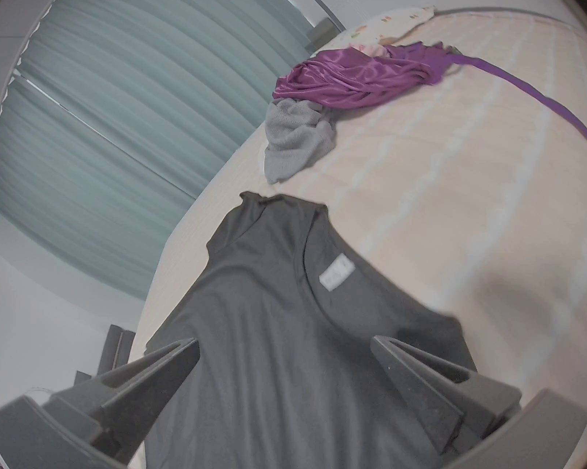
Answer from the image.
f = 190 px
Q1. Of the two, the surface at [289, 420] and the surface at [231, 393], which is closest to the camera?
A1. The surface at [289, 420] is closest.

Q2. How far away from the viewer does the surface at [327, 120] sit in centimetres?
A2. Looks like 33.9 centimeters.

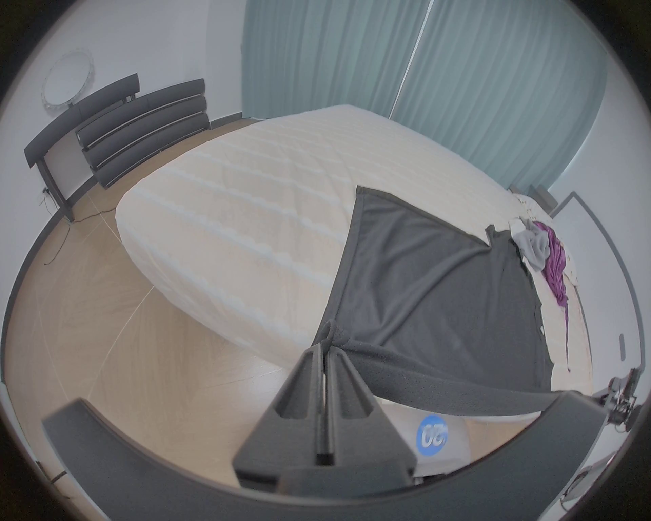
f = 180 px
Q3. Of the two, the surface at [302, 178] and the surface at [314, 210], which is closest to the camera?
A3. The surface at [314, 210] is closest.

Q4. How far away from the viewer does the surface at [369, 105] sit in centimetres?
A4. Looks like 123.6 centimeters.

